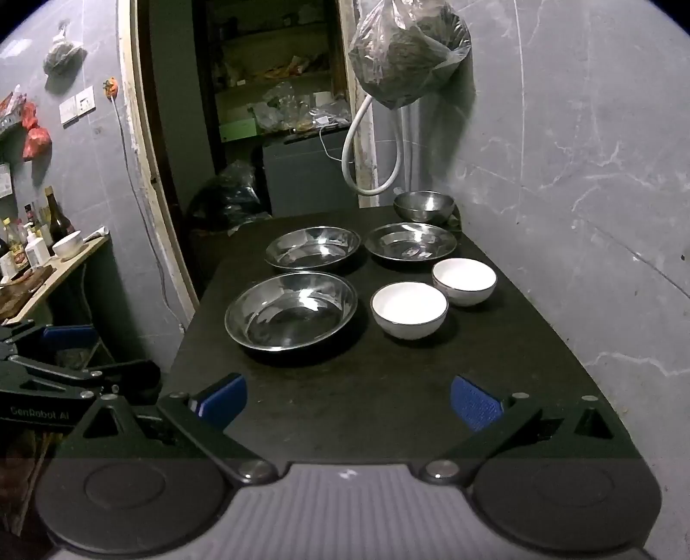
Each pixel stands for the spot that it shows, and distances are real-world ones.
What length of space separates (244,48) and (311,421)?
2225 millimetres

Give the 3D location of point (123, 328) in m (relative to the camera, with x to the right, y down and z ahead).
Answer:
(-0.993, 0.121, 1.125)

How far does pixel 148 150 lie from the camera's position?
83.8cm

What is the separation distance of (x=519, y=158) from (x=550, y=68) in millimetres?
144

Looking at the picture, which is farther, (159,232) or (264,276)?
(159,232)

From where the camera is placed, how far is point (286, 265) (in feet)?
1.757

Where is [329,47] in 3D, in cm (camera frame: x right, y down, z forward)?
(-15.4, -164.5, 161.3)

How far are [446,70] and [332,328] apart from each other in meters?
0.472

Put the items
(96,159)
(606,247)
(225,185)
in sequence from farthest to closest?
(225,185) > (96,159) > (606,247)

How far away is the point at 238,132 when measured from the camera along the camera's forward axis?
1786 millimetres

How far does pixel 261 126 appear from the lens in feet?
5.921

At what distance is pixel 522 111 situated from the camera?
32.7 cm

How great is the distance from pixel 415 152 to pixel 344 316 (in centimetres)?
63.8

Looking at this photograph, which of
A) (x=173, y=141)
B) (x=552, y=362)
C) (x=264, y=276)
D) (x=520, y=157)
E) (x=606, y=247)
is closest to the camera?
(x=606, y=247)

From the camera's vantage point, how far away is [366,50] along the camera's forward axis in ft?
1.569

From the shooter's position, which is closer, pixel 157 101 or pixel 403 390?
pixel 403 390

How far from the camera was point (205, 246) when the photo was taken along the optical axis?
1855 mm

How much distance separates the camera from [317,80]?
1.760 meters

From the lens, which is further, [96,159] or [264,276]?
[96,159]

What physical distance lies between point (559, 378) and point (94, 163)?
1.349m

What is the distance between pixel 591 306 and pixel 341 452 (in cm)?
29.8

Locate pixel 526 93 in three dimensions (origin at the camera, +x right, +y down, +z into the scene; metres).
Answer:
(0.223, -0.265, 0.305)

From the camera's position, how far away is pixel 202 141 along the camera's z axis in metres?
1.747
